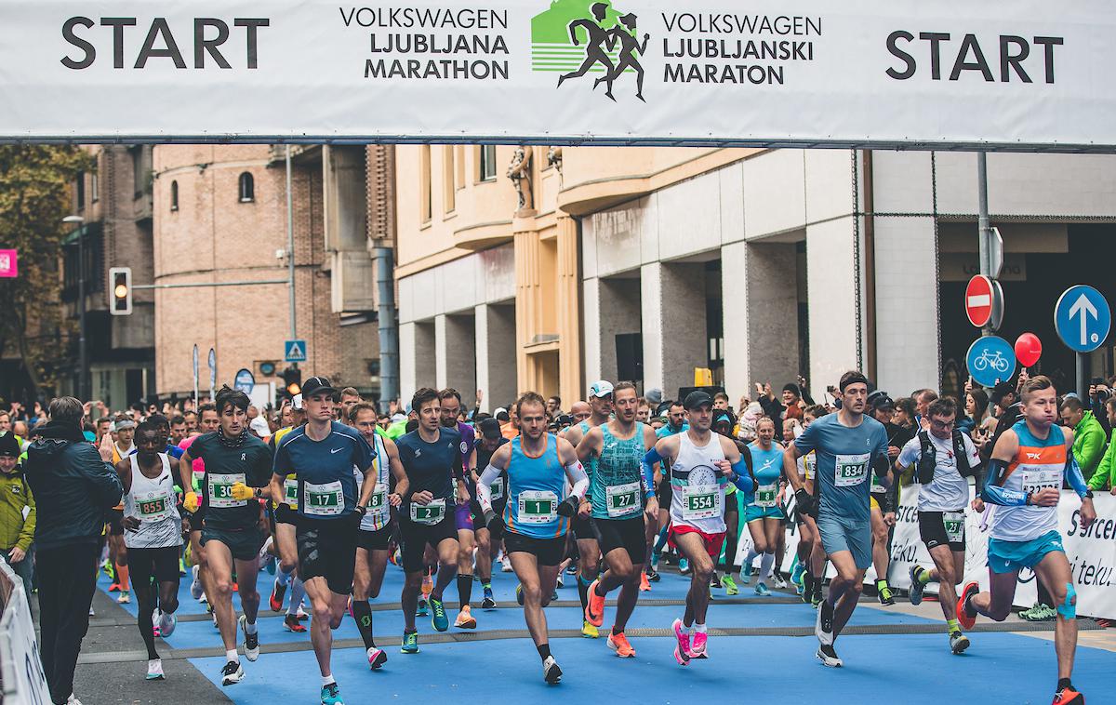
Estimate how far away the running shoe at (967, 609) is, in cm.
1156.2
